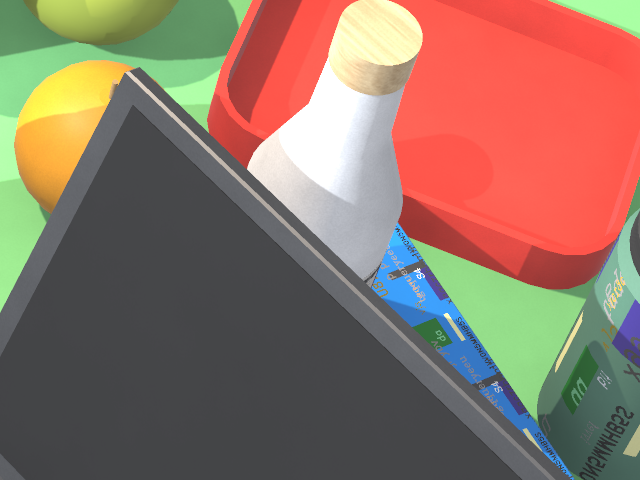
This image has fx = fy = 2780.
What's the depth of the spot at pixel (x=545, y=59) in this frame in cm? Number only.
128.3
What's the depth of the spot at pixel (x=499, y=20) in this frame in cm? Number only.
128.7
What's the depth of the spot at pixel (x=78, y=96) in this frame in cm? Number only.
113.6
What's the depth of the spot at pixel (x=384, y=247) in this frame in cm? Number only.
104.3
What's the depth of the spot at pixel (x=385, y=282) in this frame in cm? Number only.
114.2
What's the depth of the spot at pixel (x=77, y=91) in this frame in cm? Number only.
113.8
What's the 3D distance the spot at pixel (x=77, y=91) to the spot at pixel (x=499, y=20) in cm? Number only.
23.9
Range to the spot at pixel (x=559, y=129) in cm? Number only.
126.1
